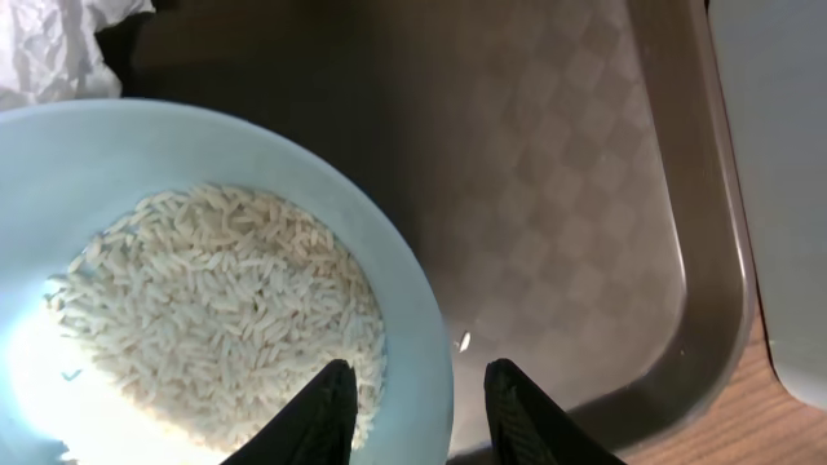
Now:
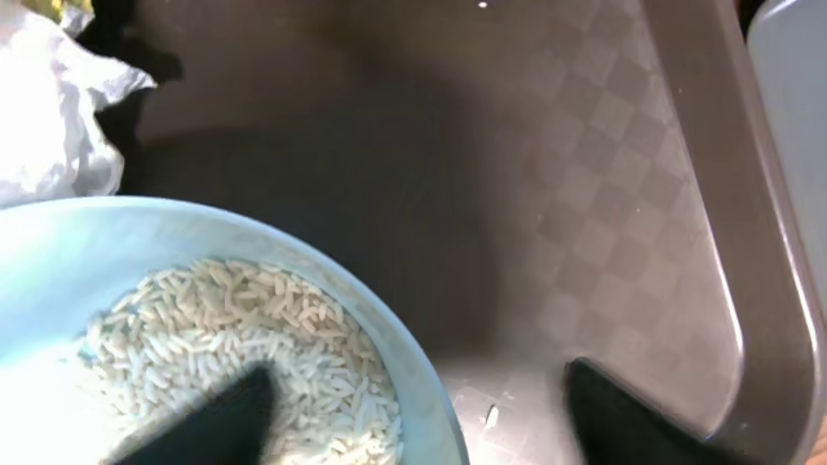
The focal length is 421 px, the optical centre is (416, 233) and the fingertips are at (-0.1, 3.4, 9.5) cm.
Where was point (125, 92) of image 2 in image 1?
[125, 14]
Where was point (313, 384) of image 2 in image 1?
[305, 302]
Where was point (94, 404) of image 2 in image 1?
[95, 318]
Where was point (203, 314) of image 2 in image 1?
[201, 236]
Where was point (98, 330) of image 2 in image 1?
[97, 249]
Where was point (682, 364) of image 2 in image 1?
[633, 301]
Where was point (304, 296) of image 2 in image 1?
[297, 222]
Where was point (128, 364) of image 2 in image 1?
[128, 281]
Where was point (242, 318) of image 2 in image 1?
[238, 240]
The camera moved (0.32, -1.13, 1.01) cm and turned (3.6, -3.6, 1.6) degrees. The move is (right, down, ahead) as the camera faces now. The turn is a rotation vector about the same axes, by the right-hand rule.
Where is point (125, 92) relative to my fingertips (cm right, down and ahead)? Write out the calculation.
Match in image 1: (125, 14)
Lens distortion: small
With the camera's turn undone = (125, 14) rotated by (-3.6, 3.6, -1.6) degrees = (165, 62)
Disparity in x = 165 - 125 = 40 px
Pixels from centre = 165 - 416 = -251 px
Depth = (focal length · move right - pixels from centre · move ahead) / disparity = (421 · 0.32 - (-251) · 1.01) / 40 = (134.72 - (-253.51)) / 40 = 388.23 / 40 = 9.7 cm
Right of the camera = (x - centre x) · depth / focal length = (125 - 416) · 9.7 / 421 = -6.7 cm
Down from the camera = (y - centre y) · depth / focal length = (92 - 233) · 9.7 / 421 = -3.2 cm
Offset = (right, down, depth) - fingertips = (-6.7, -3.2, 9.7) - (-0.1, 3.4, 9.5) = (-6.6, -6.6, 0.2) cm
If I closed now, would that point be between the fingertips? no
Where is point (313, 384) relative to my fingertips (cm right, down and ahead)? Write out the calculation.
Match in image 1: (305, 302)
Lens distortion: small
With the camera's turn undone = (305, 302) rotated by (-3.6, 3.6, -1.6) degrees = (334, 331)
Disparity in y = 331 - 384 = -53 px
Pixels from centre = 331 - 233 = 98 px
Depth = (focal length · move down - pixels from centre · move ahead) / disparity = (421 · (-1.13) - 98 · 1.01) / (-53) = (-475.73 - 98.98) / (-53) = -574.71 / (-53) = 10.8 cm
Right of the camera = (x - centre x) · depth / focal length = (313 - 416) · 10.8 / 421 = -2.6 cm
Down from the camera = (y - centre y) · depth / focal length = (384 - 233) · 10.8 / 421 = 3.9 cm
Offset = (right, down, depth) - fingertips = (-2.6, 3.9, 10.8) - (-0.1, 3.4, 9.5) = (-2.5, 0.5, 1.3) cm
If I closed now, would that point be between the fingertips? maybe
